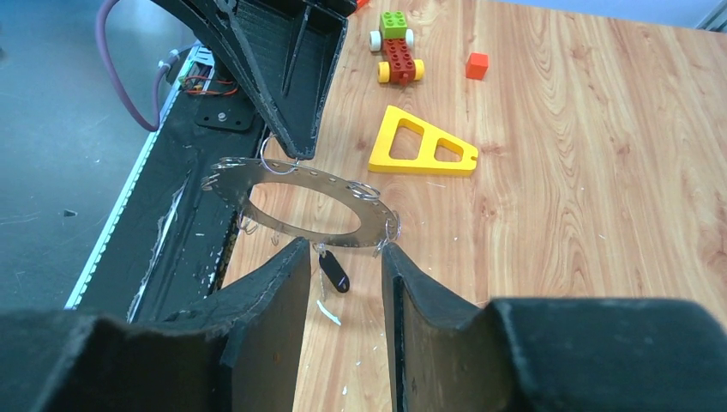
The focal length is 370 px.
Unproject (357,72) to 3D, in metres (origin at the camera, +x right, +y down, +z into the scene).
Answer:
(-0.003, -0.187, 0.522)

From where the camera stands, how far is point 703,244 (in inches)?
16.90

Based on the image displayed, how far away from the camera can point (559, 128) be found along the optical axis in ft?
1.64

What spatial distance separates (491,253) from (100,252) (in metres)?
0.41

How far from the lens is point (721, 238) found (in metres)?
0.43

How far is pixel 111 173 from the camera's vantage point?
41.7cm

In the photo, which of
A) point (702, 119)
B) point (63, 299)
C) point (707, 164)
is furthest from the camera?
point (702, 119)

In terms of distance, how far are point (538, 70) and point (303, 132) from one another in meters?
0.48

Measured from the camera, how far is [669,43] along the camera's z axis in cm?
60.1

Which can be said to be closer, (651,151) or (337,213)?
(337,213)

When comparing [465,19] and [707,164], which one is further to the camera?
[465,19]

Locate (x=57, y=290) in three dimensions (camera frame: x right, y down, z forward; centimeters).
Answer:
(-29.5, 8.4, 35.5)

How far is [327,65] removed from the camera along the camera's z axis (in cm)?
20.7

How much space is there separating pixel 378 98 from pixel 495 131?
0.16 meters

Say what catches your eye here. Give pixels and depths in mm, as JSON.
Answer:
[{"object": "black-headed key", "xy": [334, 273], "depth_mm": 369}]

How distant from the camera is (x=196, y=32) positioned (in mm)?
199

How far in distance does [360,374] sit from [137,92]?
441 millimetres

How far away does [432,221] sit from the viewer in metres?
0.42
